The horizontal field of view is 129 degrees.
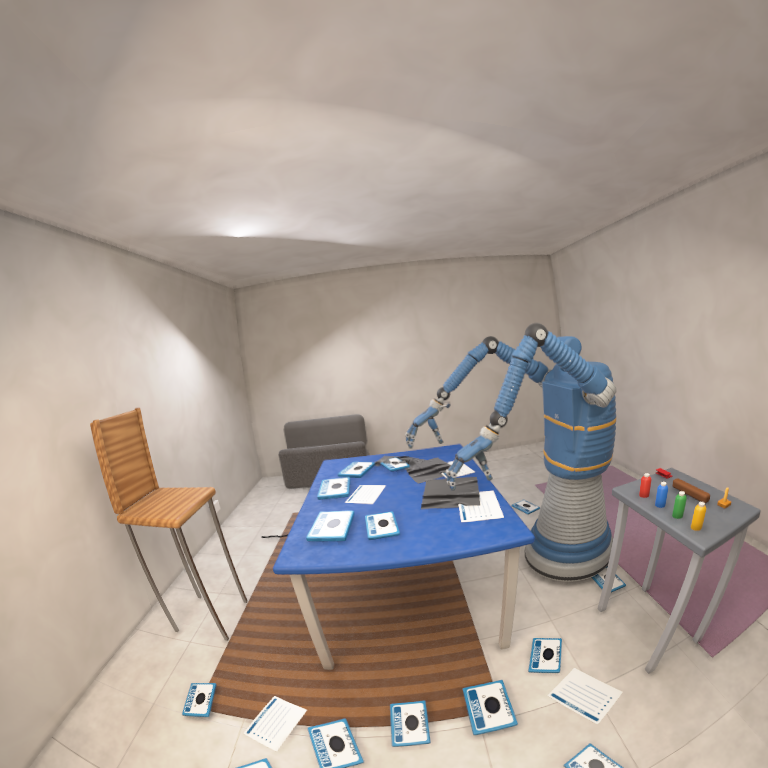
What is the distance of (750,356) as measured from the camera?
127.3cm

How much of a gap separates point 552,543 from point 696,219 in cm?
245.9

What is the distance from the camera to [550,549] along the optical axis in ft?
5.514

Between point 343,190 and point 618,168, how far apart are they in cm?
174.4

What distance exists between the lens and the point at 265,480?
403.8 cm

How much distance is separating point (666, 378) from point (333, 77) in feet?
10.047

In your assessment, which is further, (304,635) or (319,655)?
(304,635)

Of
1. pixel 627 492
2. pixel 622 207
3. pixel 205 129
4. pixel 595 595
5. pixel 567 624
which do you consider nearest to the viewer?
pixel 205 129

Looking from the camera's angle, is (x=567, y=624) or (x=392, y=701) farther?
(x=567, y=624)

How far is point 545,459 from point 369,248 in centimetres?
247.6

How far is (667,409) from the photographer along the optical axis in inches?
86.39

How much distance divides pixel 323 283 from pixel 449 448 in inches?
101.63

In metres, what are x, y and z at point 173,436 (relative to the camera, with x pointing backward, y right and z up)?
(-2.363, -1.693, -0.422)

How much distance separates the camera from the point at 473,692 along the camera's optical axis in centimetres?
98.8

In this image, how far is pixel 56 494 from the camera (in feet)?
3.621

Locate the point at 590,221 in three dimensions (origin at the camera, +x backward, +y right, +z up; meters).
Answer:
(-2.517, 1.920, 1.511)

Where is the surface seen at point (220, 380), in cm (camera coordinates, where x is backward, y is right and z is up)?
(-336.3, -174.8, 3.7)

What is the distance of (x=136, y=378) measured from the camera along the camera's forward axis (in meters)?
1.973

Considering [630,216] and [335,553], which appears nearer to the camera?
[335,553]

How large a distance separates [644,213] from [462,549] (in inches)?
116.32

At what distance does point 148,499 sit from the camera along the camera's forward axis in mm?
1506

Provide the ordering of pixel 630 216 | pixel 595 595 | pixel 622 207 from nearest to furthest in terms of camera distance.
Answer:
pixel 595 595 → pixel 622 207 → pixel 630 216

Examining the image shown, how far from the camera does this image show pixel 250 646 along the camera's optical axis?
1.359 metres
